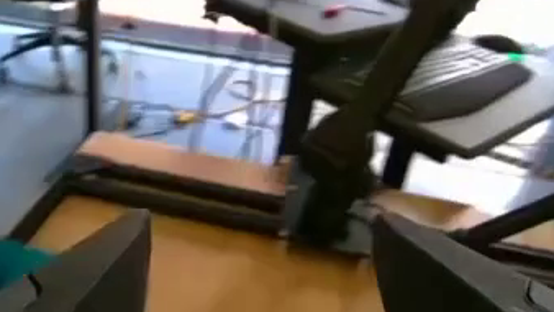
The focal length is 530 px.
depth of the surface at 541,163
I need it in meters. Its depth is about 2.846 meters.
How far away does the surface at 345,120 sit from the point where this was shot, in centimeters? Approximately 66.1 centimeters.
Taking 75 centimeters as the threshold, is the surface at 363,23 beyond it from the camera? yep
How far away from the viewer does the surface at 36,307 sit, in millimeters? It's roughly 62 millimeters from the lens.
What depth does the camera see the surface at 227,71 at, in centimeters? It's about 328.4 centimeters away.
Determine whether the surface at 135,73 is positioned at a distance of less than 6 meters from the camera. yep
